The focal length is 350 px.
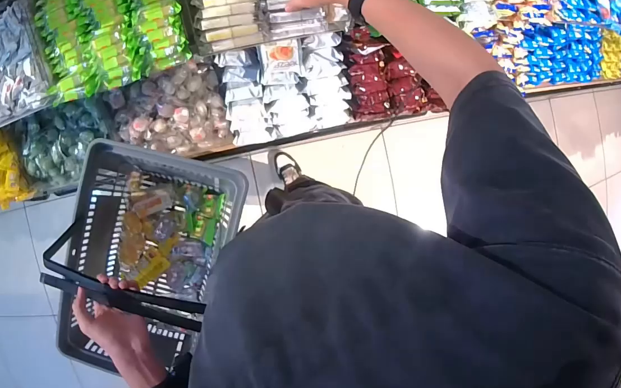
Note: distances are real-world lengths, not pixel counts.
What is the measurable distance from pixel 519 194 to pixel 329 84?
0.638m

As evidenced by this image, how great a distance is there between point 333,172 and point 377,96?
666 mm

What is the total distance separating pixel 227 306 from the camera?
1.222ft

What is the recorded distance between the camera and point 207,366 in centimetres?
34.1

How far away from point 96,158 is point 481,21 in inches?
32.63

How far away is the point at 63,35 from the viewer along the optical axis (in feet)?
1.590

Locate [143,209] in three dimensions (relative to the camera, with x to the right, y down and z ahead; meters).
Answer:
(-0.399, 0.039, 0.762)

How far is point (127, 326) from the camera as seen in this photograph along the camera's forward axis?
1.373ft

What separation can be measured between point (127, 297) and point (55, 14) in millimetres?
552

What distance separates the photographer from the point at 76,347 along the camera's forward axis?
569 mm

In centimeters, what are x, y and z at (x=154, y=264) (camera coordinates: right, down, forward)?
(-38.3, 18.2, 78.7)

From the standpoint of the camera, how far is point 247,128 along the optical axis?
805 millimetres

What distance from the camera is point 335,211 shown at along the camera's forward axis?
1.335ft

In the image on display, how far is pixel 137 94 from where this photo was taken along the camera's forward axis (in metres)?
0.750

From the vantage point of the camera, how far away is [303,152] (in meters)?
1.476

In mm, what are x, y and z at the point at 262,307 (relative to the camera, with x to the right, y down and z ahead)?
(-43, 112, 325)
